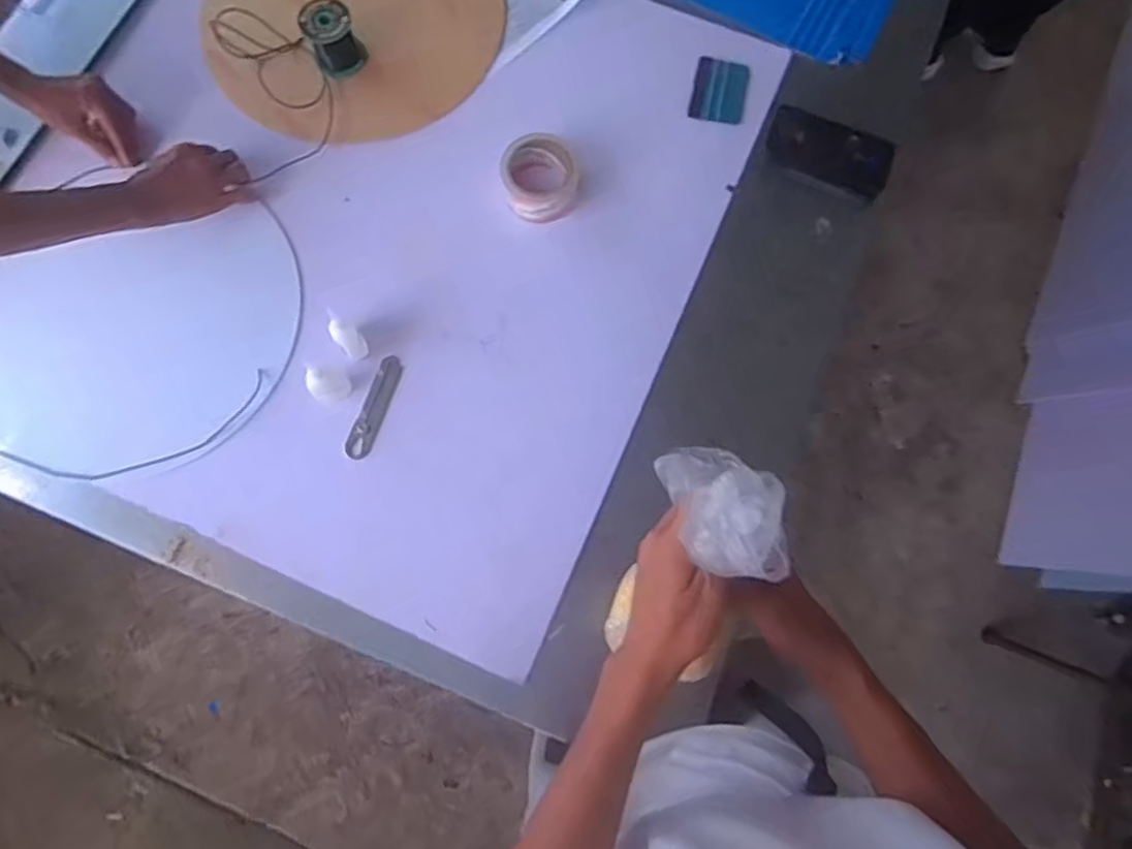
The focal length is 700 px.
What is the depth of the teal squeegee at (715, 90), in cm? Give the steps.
Opposite edges: (726, 60), (713, 122)
True size parallel to the image plane: about 8.4 cm
Apparent size = sqrt((726 - 713)^2 + (122 - 60)^2) = 63 px
Depth = focal length * true size / apparent size = 700 * 8.4 / 63 = 93.3 cm
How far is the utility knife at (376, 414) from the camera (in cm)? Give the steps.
Opposite edges: (396, 356), (352, 459)
True size parallel to the image plane: about 13.3 cm
Apparent size = sqrt((396 - 352)^2 + (459 - 356)^2) = 112 px
Depth = focal length * true size / apparent size = 700 * 13.3 / 112 = 83.1 cm
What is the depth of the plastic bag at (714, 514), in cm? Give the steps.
Opposite edges: (662, 485), (783, 485)
True size parallel to the image plane: about 7.2 cm
Apparent size = 783 - 662 = 121 px
Depth = focal length * true size / apparent size = 700 * 7.2 / 121 = 41.7 cm
